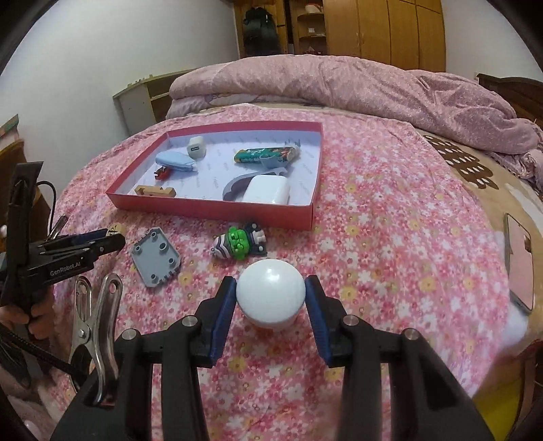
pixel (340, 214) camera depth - 20 centimetres
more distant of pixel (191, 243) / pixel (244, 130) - pixel (244, 130)
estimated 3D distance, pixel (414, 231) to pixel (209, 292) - 19 centimetres
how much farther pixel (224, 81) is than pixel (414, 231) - 50 centimetres
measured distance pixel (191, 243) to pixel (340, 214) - 15 centimetres
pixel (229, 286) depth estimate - 10 centimetres
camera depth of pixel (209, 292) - 16 centimetres
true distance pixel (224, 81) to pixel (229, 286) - 84 centimetres
